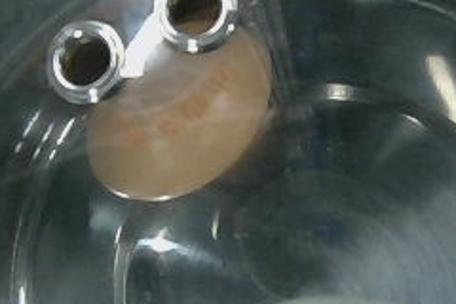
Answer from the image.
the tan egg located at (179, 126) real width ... 3.7 cm.
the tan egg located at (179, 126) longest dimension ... 5.9 cm.
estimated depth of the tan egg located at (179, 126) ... 24.7 cm.
